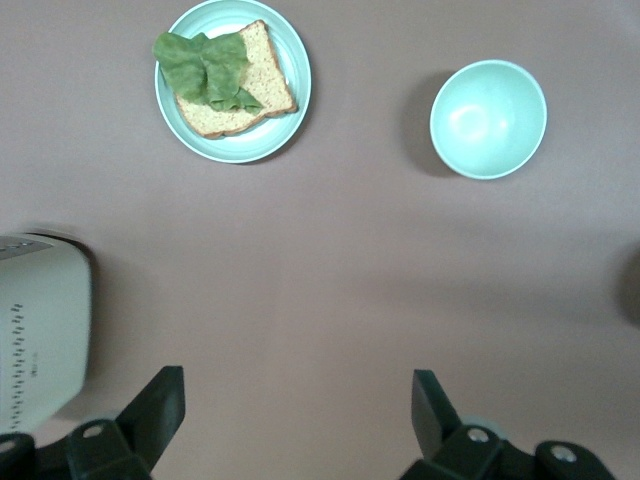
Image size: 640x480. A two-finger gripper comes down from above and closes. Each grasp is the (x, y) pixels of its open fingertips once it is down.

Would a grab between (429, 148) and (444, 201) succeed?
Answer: No

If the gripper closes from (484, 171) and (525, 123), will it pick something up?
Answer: No

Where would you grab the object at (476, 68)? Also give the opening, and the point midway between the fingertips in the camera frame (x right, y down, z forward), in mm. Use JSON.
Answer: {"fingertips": [[483, 128], [499, 182]], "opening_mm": 71, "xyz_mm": [213, -112, 486]}

